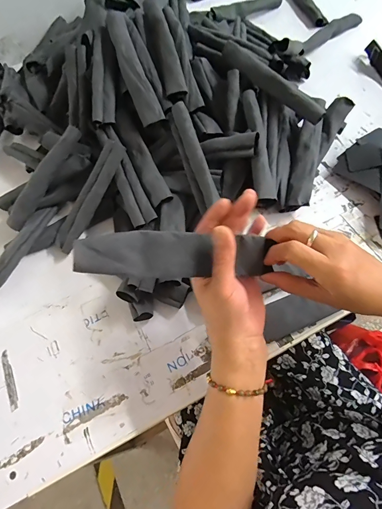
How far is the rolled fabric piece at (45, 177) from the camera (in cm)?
48.9
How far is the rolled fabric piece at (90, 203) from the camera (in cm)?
47.6
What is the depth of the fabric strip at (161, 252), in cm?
29.3
